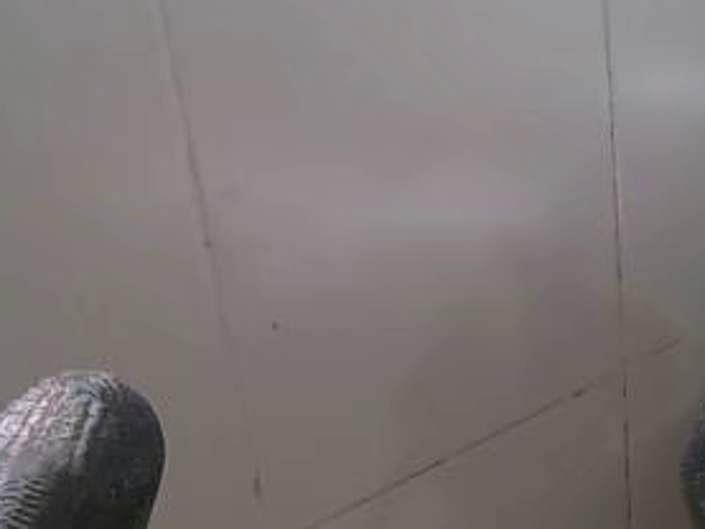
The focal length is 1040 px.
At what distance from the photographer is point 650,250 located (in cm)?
47.7

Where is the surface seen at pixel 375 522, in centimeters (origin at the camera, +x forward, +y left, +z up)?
(40.9, -0.9, -10.4)

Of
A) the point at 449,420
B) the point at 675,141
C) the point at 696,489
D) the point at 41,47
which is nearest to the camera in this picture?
the point at 696,489

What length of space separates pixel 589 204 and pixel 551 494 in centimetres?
13.5

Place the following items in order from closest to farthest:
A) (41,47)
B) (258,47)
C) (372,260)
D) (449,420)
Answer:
(41,47) < (258,47) < (372,260) < (449,420)

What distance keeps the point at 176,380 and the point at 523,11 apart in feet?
0.629

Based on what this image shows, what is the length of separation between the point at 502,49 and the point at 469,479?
0.585 ft

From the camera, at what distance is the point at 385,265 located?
384 mm

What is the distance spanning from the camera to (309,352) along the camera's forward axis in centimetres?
37.2

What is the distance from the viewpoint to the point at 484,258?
41.5 centimetres

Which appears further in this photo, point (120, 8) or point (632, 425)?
point (632, 425)

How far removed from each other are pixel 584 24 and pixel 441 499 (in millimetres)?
204

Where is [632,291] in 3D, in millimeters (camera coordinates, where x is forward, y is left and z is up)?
(475, -129, -13)

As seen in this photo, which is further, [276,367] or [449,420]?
[449,420]

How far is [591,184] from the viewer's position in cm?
44.4

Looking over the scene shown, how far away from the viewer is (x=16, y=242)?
29.8 cm

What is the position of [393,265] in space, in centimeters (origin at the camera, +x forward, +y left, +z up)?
(38.7, -1.5, -0.1)

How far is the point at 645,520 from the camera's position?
0.520m

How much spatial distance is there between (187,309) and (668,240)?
249 millimetres

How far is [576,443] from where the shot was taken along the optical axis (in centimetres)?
47.5

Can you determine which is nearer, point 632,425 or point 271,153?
point 271,153

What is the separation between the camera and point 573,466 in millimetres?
477

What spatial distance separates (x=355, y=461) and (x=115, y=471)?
31.6cm
